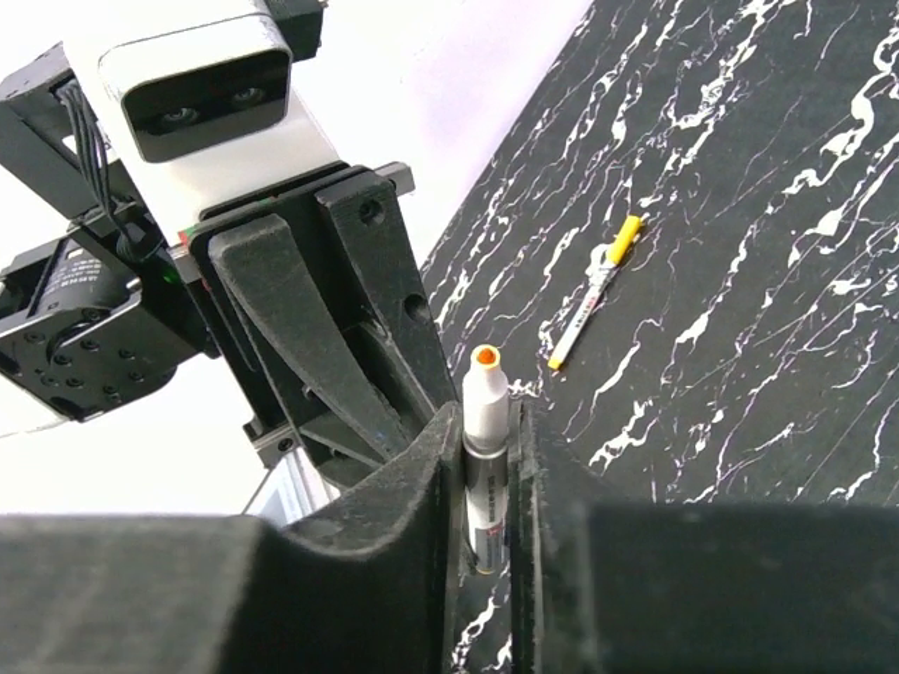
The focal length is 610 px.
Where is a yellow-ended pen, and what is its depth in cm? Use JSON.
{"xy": [634, 223], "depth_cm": 50.2}
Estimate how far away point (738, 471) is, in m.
0.369
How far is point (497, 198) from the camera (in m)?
0.670
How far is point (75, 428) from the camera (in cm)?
66.5
